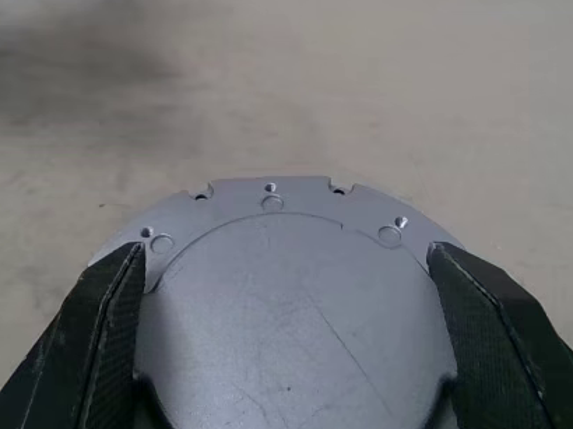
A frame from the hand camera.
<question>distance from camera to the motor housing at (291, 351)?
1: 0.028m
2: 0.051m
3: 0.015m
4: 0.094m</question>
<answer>4</answer>
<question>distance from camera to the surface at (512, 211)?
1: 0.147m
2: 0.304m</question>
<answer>1</answer>
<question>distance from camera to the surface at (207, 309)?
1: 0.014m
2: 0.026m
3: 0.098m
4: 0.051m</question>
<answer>3</answer>
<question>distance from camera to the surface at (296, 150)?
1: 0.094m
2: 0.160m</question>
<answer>2</answer>
